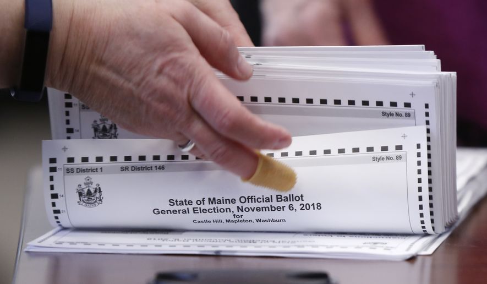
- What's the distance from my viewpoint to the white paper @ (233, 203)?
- 48.8 centimeters
